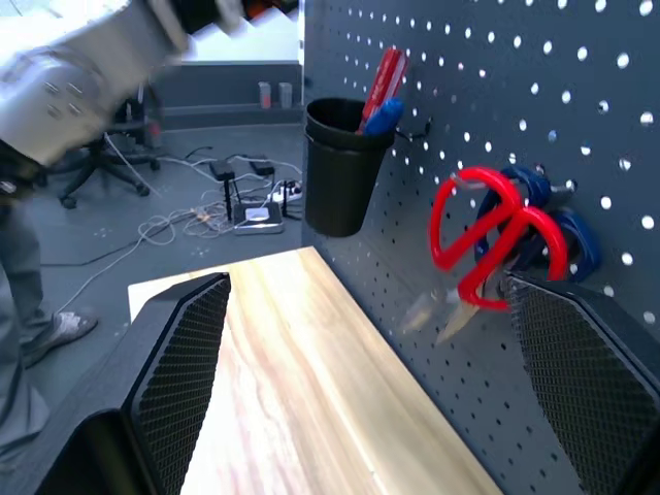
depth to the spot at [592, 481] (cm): 7.2
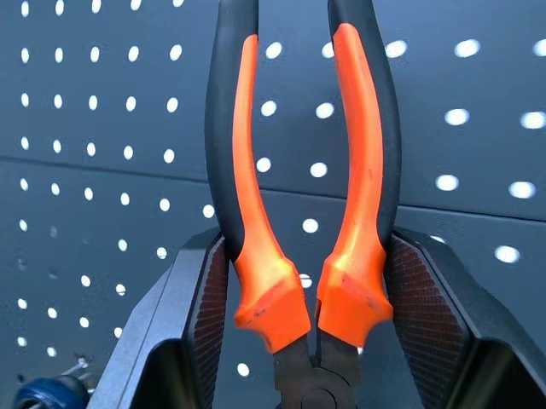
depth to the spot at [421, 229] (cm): 13.1
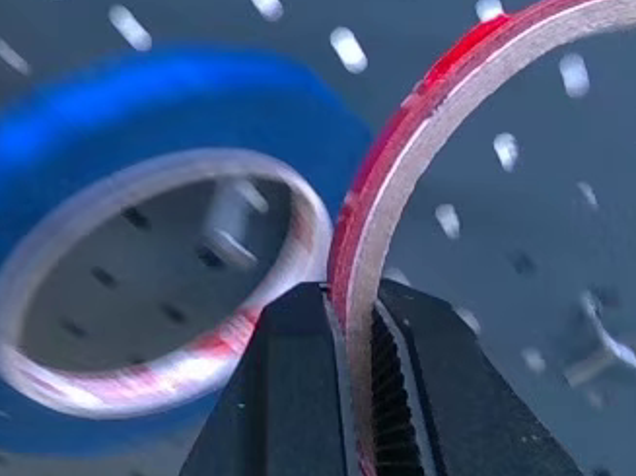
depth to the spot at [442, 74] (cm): 8.2
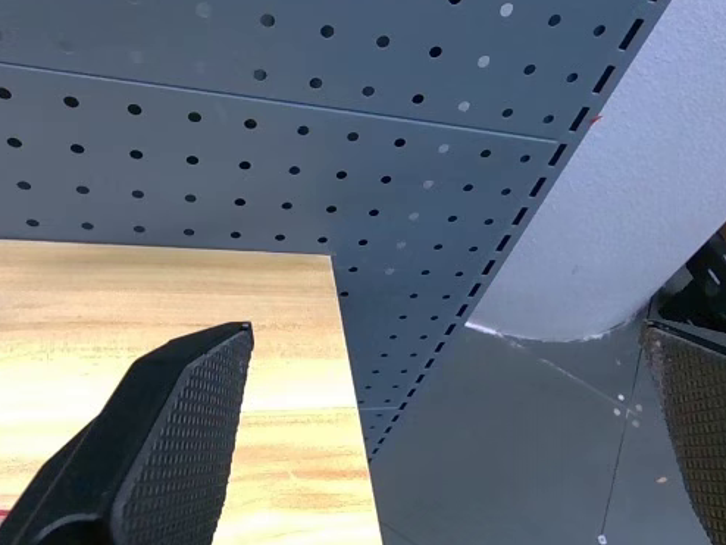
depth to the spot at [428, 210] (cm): 35.7
